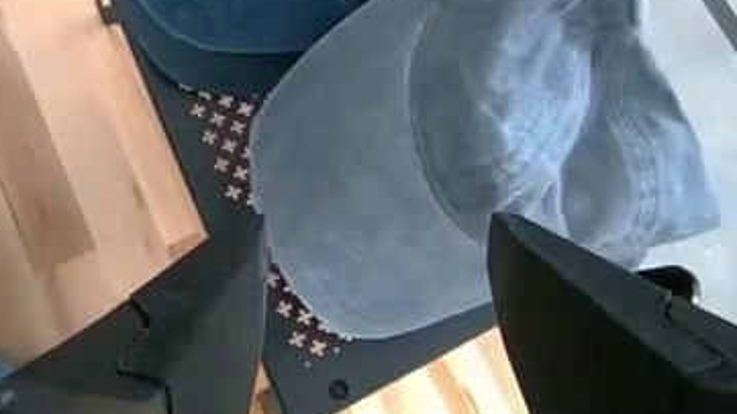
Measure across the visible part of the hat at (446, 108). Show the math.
True size ≈ 18.5 cm
Opposite edges: (254, 162), (647, 52)
Size in pixels = sqrt((647 - 254)^2 + (162 - 52)^2) = 408 px
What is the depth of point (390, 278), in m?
0.29
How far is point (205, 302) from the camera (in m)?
0.07
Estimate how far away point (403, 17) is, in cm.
28.8
